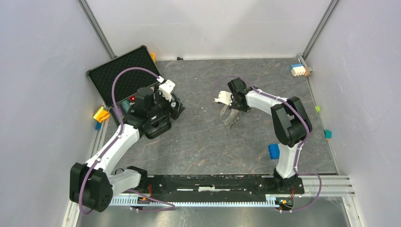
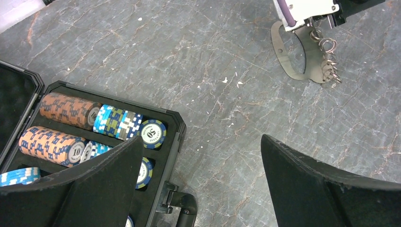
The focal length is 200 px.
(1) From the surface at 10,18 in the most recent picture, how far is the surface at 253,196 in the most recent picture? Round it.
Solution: approx 22 inches
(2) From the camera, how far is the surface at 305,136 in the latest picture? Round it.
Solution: It's 13 inches away.
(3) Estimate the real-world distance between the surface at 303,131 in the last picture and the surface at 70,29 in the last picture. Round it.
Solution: Close to 18 inches.
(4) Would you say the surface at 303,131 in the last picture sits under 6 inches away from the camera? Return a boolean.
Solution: False
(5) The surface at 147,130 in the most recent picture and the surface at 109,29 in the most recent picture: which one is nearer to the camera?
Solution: Looks like the surface at 147,130 in the most recent picture.
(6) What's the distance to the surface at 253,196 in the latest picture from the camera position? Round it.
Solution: The depth is 12 inches.
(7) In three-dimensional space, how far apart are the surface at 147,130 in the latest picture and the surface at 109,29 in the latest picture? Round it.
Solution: About 9 inches apart.
